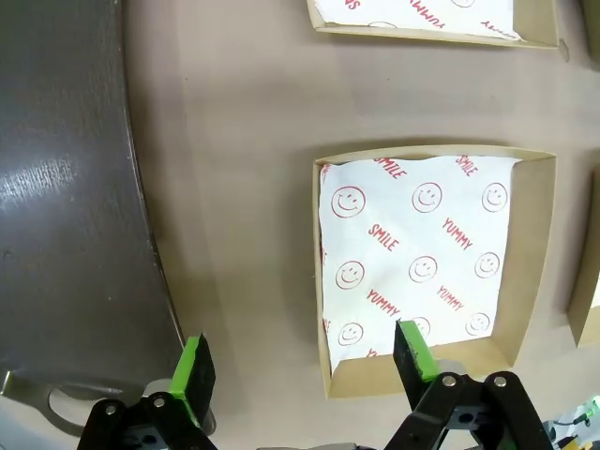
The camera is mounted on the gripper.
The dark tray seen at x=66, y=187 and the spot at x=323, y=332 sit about 18.0 centimeters from each other.
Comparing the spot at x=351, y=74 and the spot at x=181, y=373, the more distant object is the spot at x=351, y=74.
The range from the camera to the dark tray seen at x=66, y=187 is 17.5 centimeters.
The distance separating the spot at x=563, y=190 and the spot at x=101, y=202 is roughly 29.3 centimeters.
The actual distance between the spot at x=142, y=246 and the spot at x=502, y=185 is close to 21.7 centimeters.
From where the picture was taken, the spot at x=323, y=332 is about 18.7 centimeters away.
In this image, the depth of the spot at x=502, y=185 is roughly 17.5 centimeters.
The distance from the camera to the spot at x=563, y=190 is 17.5 centimeters.
